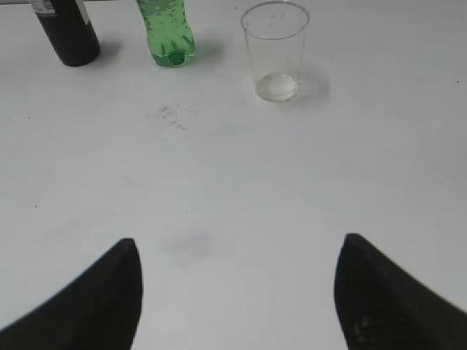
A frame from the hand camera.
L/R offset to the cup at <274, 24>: 4.7 cm right.
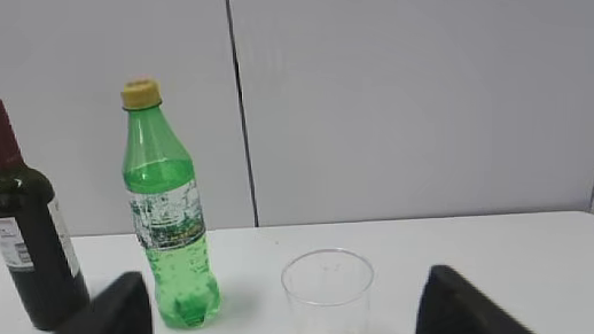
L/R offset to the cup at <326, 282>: 3.9 cm right.
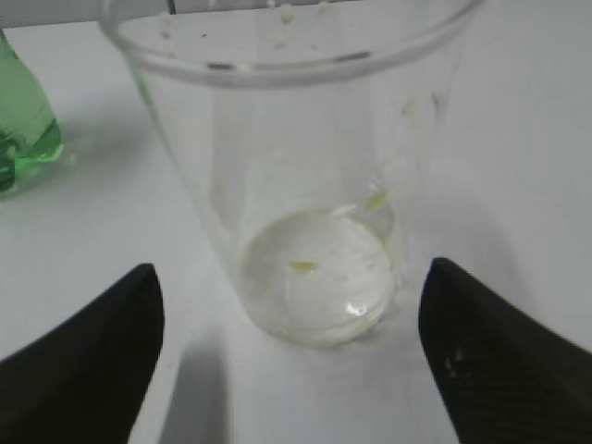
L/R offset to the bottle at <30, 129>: 10.6 cm left.
